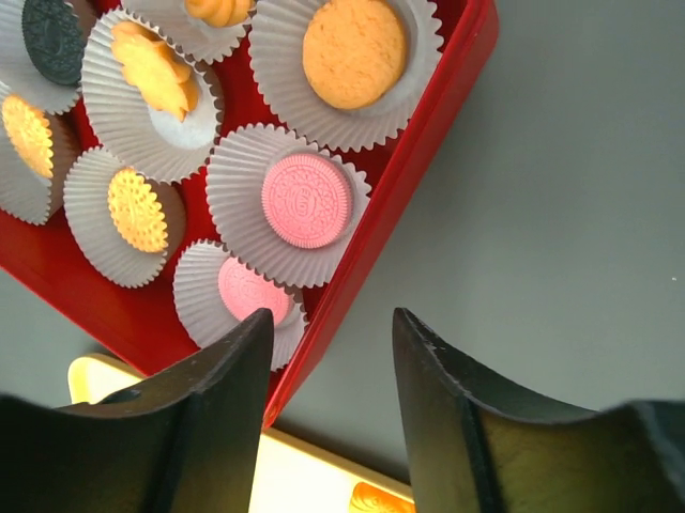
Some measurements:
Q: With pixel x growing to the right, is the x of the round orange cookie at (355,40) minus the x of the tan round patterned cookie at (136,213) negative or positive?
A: positive
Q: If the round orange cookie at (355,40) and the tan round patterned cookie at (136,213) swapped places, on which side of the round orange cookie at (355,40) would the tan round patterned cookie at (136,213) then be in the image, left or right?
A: right
